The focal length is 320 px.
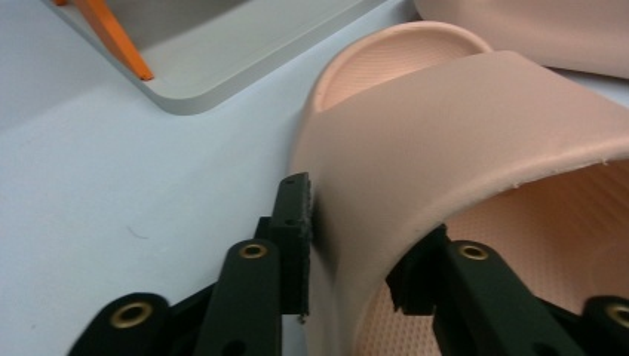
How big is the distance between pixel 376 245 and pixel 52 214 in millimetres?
152

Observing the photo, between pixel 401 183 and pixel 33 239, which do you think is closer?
pixel 401 183

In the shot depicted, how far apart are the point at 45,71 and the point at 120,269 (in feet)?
0.493

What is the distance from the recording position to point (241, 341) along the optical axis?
0.158ft

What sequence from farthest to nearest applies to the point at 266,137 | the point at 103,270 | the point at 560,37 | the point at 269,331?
the point at 560,37, the point at 266,137, the point at 103,270, the point at 269,331

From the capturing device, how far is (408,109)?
8.4 centimetres

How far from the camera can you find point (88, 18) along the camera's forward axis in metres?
0.176

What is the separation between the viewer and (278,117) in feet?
0.591

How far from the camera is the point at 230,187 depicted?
0.154 m

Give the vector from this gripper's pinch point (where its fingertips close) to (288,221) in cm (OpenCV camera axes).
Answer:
(-1.6, 0.3, -3.7)

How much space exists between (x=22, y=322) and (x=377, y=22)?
255mm

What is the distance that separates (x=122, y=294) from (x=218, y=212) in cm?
4.9

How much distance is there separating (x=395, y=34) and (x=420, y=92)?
7.2 centimetres

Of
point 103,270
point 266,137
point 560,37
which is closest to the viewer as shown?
point 103,270

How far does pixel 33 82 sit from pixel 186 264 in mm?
160

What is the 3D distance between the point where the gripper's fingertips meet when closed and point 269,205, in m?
0.048

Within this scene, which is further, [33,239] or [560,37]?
[560,37]

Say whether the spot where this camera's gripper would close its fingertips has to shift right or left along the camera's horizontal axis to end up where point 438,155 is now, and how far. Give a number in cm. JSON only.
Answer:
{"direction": "right", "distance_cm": 1.7}

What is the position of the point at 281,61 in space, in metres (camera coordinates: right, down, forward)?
(-0.021, -0.074, 0.203)

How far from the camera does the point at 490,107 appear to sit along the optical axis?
0.073 meters

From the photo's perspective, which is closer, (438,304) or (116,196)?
(438,304)

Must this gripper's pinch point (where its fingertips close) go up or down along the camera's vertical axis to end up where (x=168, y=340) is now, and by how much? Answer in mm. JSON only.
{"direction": "down", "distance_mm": 21}

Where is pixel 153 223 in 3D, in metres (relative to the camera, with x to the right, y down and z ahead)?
(-0.072, 0.020, 0.143)

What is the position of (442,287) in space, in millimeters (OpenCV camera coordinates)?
(27, 23, 68)

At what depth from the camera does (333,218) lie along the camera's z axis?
0.086 meters

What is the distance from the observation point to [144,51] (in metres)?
0.196

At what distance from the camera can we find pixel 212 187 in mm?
154
